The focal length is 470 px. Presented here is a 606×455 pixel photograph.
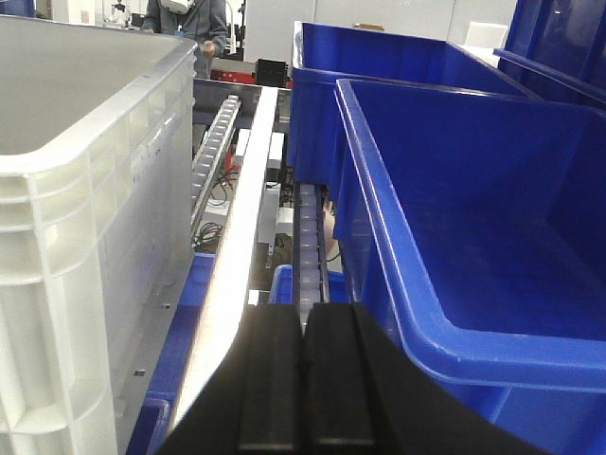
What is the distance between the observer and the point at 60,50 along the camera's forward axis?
41.7 centimetres

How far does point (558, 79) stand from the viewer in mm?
755

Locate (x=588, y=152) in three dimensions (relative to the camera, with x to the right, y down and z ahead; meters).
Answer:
(0.370, -0.077, 0.611)

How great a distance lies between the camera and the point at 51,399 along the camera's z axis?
246mm

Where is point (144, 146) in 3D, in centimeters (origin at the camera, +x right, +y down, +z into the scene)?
(-10.0, -4.1, 29.8)

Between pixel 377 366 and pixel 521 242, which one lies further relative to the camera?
pixel 521 242

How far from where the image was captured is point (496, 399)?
198mm

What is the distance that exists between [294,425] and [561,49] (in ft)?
2.93

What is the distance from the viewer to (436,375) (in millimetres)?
185

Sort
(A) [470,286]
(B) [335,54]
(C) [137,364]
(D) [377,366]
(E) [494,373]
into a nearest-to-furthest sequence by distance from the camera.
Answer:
(D) [377,366]
(E) [494,373]
(C) [137,364]
(A) [470,286]
(B) [335,54]

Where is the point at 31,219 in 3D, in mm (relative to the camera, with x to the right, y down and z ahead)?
(-109, 3, 191)

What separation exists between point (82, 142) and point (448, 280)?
16.71 inches

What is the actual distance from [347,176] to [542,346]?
30.7cm

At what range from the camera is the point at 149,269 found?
37.3 centimetres

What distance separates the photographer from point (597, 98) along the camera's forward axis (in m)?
0.66

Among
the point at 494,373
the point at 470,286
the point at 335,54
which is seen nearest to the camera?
the point at 494,373

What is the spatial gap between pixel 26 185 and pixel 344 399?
16.0 cm

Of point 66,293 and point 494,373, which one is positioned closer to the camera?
point 494,373

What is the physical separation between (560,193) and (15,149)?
26.15 inches

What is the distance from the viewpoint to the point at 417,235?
1.997 ft

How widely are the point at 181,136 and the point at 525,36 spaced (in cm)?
77.2

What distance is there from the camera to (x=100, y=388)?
10.37 inches
